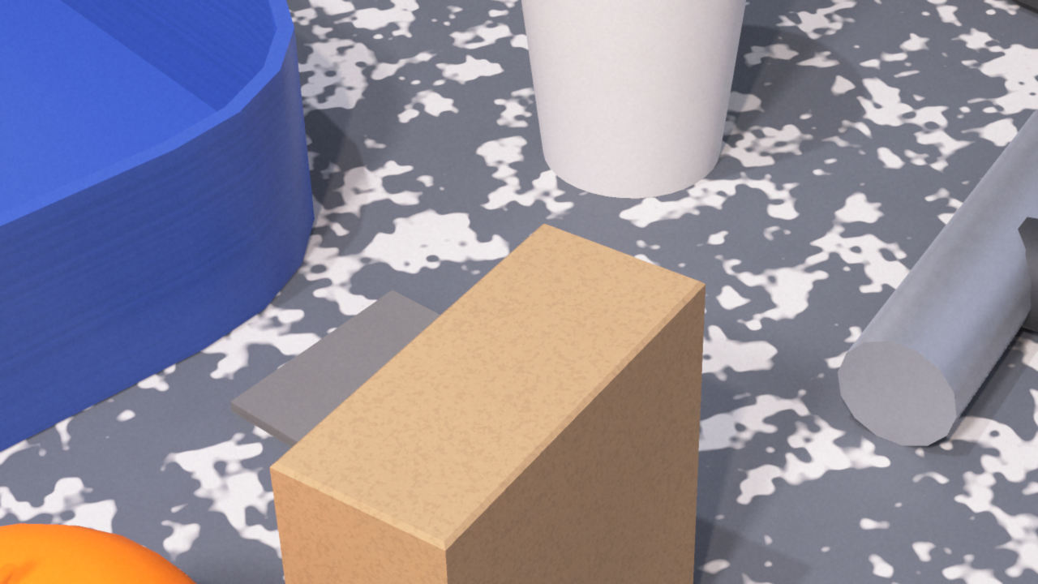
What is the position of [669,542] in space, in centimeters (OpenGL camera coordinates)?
(2.8, -4.6, -36.3)

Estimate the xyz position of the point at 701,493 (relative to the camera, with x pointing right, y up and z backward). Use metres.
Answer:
(0.038, -0.042, -0.415)

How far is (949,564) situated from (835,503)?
27 millimetres

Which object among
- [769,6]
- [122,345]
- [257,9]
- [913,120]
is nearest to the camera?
[122,345]

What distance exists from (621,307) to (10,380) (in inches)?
6.11

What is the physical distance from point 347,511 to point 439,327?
4.3cm

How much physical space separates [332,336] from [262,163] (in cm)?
4.2

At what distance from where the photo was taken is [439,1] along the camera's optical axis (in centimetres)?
58.3

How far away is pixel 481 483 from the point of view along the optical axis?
29.8 centimetres

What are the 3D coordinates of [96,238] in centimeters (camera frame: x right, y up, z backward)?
(-8.9, 1.1, -42.0)

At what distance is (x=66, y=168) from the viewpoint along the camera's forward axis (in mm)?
511

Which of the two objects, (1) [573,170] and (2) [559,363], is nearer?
(2) [559,363]

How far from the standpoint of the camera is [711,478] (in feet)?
1.372

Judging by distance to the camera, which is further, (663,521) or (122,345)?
(122,345)

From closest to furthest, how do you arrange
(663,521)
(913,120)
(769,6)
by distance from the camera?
(663,521) < (913,120) < (769,6)

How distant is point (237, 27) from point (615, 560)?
0.700 ft

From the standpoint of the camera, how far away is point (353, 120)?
533 millimetres

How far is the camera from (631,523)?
0.345m

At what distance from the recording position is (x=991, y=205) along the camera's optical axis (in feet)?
1.473

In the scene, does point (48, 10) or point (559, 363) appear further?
point (48, 10)

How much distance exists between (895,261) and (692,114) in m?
0.061

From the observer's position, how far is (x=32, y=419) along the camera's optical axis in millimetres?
431

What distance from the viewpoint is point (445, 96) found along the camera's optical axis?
54.1 centimetres
